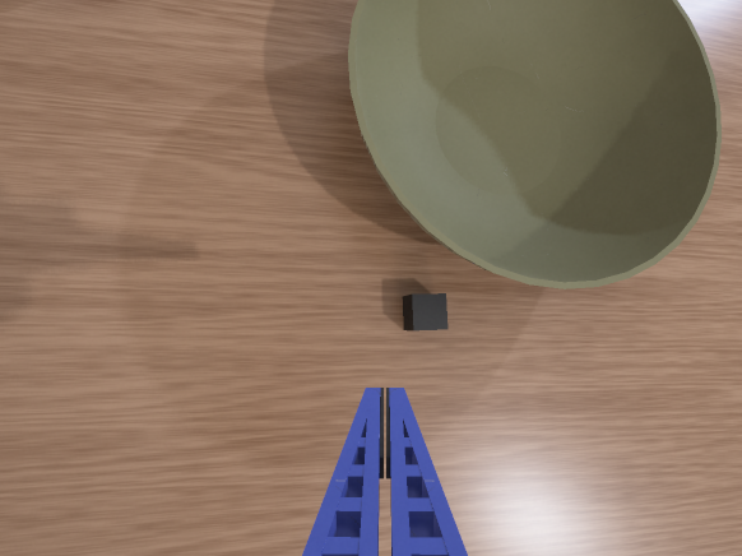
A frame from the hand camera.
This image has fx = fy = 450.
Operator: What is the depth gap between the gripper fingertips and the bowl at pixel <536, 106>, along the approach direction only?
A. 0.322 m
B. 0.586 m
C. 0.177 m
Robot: C.
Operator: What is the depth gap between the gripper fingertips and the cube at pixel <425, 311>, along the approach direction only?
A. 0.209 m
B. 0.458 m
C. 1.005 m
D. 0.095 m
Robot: D.
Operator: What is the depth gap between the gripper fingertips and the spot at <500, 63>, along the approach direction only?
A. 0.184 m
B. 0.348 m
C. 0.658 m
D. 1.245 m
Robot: A.
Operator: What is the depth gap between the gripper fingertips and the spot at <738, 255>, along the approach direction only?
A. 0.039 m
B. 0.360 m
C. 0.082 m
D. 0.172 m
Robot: D.
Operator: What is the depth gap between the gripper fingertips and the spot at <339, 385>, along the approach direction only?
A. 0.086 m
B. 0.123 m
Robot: A.
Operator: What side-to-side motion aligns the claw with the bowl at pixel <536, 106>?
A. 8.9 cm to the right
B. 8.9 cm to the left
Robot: A.
